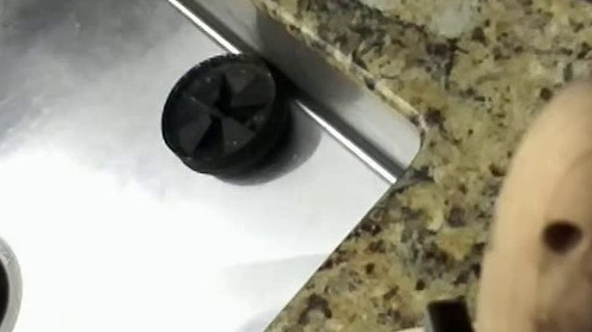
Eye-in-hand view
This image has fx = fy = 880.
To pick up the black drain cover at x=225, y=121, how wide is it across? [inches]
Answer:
3.3 in.
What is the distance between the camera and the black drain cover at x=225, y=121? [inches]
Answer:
22.3 in.
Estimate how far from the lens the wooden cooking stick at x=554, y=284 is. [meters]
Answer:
0.139 m.
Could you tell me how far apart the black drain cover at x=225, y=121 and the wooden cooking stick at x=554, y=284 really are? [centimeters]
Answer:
45.6 cm.
